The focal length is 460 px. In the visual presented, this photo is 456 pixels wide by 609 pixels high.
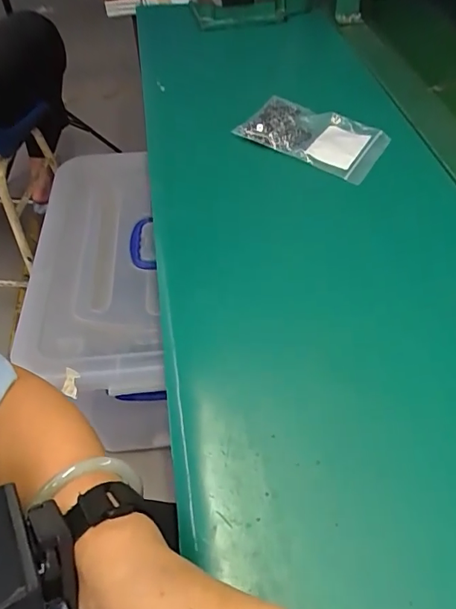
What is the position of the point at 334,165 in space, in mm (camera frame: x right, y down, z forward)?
(111, -144, 482)

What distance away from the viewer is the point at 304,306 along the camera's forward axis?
69.3 cm

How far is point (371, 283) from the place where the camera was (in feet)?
1.979

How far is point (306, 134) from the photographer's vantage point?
524mm

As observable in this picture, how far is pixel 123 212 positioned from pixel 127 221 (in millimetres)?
29

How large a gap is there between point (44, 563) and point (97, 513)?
0.031 metres

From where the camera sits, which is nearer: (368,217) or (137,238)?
(368,217)

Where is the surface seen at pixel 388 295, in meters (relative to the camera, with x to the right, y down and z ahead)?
(0.211, -0.012, 0.609)

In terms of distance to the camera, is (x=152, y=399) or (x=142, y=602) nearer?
(x=142, y=602)

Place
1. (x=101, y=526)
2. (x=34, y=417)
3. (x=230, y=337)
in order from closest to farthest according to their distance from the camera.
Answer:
(x=101, y=526)
(x=34, y=417)
(x=230, y=337)

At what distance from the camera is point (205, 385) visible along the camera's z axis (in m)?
0.810

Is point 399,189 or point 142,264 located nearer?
point 399,189

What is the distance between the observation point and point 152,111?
2.885 feet

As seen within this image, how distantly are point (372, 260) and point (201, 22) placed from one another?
0.463 metres

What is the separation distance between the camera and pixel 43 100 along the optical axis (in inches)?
49.12

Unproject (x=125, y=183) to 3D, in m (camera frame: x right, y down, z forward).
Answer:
(-0.238, -0.280, 1.077)

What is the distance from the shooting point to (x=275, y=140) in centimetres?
50.5

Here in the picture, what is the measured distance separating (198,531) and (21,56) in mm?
1310

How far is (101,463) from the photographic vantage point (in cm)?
27.2

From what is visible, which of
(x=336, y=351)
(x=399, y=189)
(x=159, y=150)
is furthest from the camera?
(x=159, y=150)

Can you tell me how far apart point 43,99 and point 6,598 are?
1318mm

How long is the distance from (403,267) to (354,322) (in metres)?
0.115

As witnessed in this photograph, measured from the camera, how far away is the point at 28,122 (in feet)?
4.174
